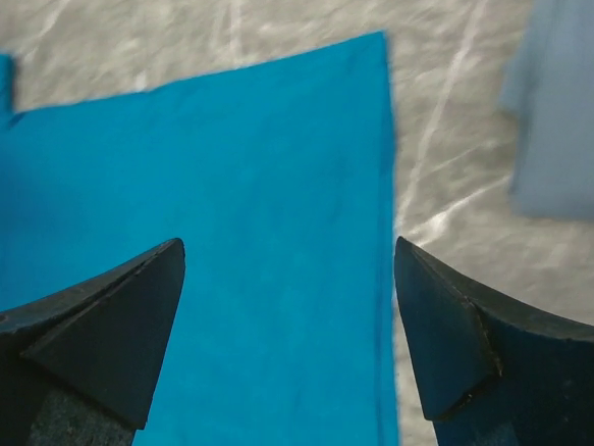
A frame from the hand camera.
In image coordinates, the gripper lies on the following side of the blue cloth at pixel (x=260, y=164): right.
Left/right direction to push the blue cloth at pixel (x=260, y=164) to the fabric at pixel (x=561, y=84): right.
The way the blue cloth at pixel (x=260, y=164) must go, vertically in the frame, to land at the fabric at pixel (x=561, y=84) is up.
